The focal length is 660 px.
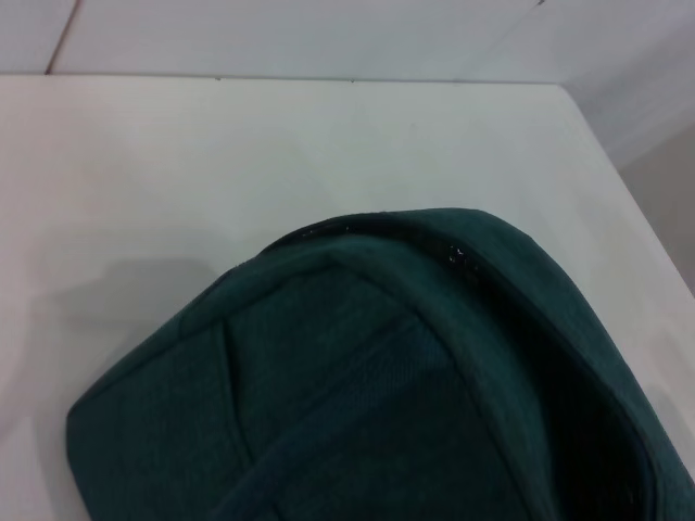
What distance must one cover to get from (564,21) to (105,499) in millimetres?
571

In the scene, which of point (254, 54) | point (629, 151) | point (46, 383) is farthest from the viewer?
point (629, 151)

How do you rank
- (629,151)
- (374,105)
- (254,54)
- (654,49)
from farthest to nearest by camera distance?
(629,151) > (654,49) > (374,105) > (254,54)

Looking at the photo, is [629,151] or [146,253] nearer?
[146,253]

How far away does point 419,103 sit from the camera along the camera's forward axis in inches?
23.51

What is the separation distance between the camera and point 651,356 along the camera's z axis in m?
0.64

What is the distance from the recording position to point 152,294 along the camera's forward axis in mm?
350

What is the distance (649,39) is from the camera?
78.8cm

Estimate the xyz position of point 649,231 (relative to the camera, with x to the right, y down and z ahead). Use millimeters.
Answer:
(359, -37, 775)

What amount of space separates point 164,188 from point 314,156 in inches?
5.09

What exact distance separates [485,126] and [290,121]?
24.9 cm

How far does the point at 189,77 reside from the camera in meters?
0.44

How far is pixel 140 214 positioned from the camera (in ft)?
1.21

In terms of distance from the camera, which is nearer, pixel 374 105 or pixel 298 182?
pixel 298 182

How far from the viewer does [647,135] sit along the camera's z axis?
137.4 cm

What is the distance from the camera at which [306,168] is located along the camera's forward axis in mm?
468

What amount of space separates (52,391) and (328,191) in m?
0.24

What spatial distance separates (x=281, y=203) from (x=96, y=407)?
201 millimetres

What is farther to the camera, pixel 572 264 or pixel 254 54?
pixel 572 264

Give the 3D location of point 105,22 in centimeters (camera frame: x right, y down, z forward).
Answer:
(-12.4, -12.8, 35.3)

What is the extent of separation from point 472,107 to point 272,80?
0.803ft

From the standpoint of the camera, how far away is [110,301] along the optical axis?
1.096ft

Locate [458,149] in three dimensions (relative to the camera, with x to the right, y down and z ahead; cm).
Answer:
(10.8, -10.4, 60.2)
